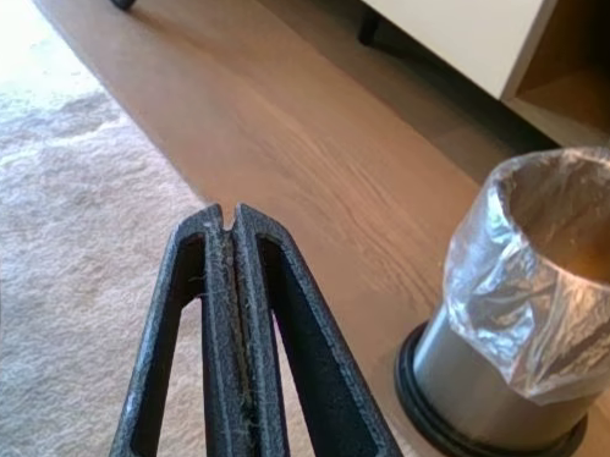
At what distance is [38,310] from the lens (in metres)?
0.981

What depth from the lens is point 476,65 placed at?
1.340 metres

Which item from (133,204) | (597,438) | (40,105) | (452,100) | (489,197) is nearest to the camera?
(489,197)

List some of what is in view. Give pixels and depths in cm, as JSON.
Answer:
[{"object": "shiny metal trash bin", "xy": [551, 314], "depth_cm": 73.8}]

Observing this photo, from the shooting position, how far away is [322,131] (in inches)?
54.57

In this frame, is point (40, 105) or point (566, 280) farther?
point (40, 105)

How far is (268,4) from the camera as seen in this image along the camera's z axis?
168.2 centimetres

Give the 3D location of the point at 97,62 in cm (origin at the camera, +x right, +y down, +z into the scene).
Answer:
(-37.8, -29.9, 143.3)

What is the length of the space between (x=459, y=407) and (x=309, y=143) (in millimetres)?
563

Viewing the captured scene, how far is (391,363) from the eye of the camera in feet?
3.419

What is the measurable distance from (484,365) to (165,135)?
2.164 ft

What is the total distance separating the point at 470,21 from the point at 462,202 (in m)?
0.279

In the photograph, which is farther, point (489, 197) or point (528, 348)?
point (489, 197)

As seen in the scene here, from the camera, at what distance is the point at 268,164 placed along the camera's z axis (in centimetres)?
129.9

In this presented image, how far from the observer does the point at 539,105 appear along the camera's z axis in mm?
1287

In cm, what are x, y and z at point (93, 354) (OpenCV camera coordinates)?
(-25.9, 15.6, 95.1)

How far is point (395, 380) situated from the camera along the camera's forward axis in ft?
3.323

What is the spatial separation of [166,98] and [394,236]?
0.469 metres
